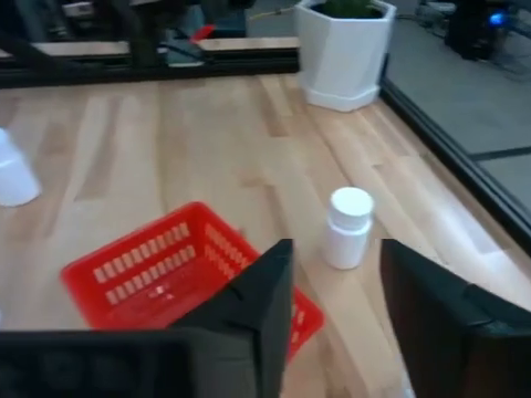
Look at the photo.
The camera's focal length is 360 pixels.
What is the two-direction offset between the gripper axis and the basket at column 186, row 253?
Move 12.0 cm to the left and 10.1 cm down.

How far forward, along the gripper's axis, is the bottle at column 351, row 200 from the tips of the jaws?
About 18.8 cm, forward only.

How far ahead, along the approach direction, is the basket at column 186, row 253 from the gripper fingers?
18.1 cm ahead.

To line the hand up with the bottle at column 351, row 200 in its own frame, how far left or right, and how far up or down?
Aligning the claw with the bottle at column 351, row 200 in the tool frame takes 2.3 cm to the right and 5.3 cm down.

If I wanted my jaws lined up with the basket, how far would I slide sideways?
Looks like 12.0 cm to the left.

